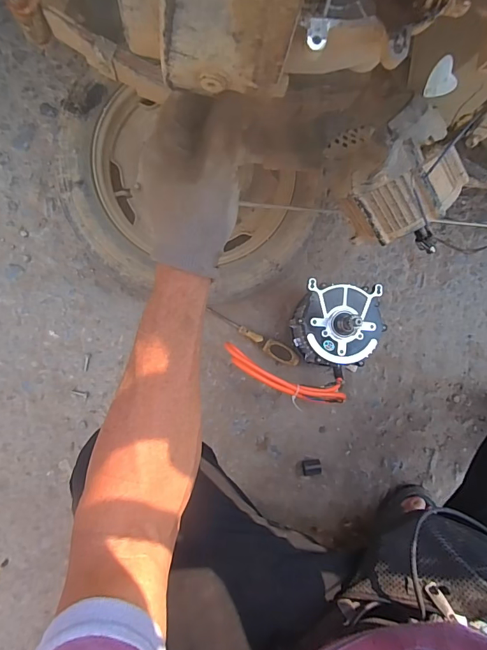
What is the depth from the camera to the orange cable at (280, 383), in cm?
63.7
